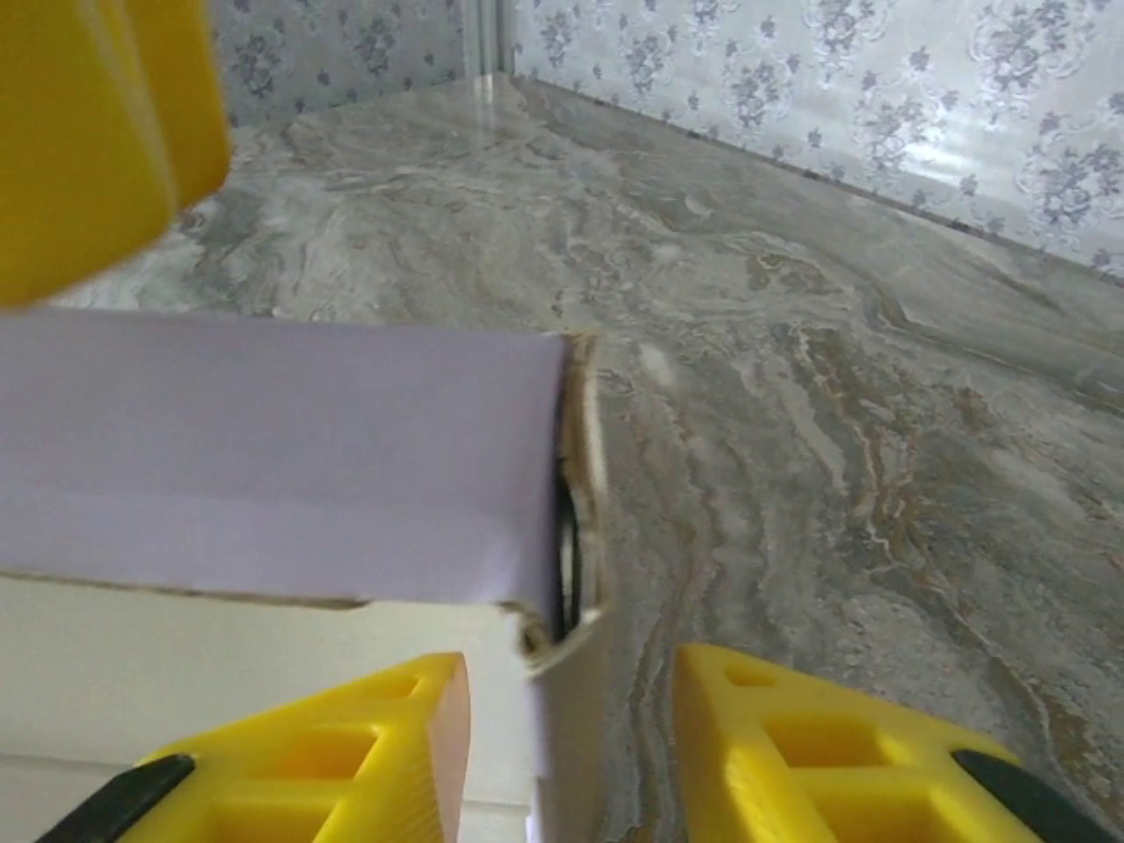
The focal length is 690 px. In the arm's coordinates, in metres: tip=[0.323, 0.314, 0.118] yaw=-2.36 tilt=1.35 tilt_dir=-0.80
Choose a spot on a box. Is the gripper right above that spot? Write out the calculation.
Box: at (259, 513)
Spot straight below the gripper: below the picture
Gap right in the picture: about -0.029 m
Gap up in the picture: about -0.009 m (measured parallel to the ground, though from here the point appears above the landing spot)
Picture right, in the arm's axes = (cos(yaw), sin(yaw)) = (cos(-2.36), sin(-2.36)) = (-0.710, -0.704)
Picture up, in the arm's axes = (-sin(yaw), cos(yaw)) = (0.704, -0.710)
Move = gap right * picture right + gap up * picture up = -0.029 * (-0.710, -0.704) + (-0.009) * (0.704, -0.710) = (0.014, 0.027) m
Target = tip + move = (0.323, 0.314) + (0.014, 0.027) = (0.337, 0.341) m
Length of the move = sqrt(0.014^2 + 0.027^2) = 0.030 m
Lined up (within 0.02 m)? 0.030 >= 0.02, so no
